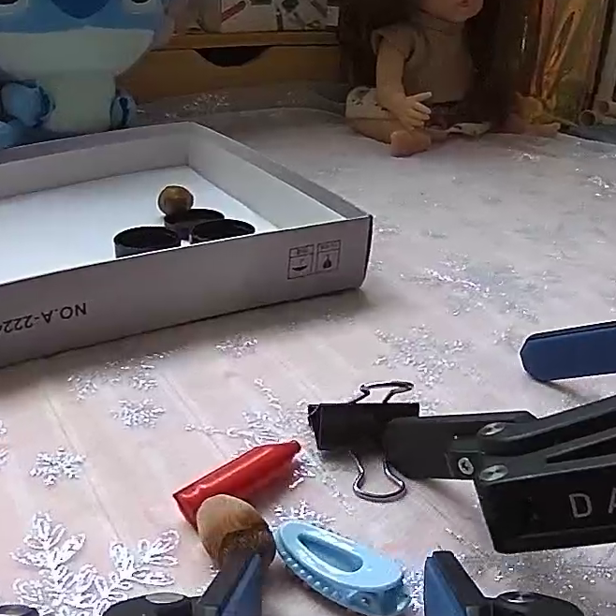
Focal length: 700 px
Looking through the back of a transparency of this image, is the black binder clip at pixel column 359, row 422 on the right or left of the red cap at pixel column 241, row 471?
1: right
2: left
2: left
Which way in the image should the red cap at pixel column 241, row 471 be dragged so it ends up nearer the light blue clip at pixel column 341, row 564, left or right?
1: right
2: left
1: right
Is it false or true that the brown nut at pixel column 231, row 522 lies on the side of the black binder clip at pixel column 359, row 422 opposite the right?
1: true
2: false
1: true
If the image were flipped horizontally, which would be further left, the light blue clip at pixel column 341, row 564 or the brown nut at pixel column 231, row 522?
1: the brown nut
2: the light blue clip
2: the light blue clip
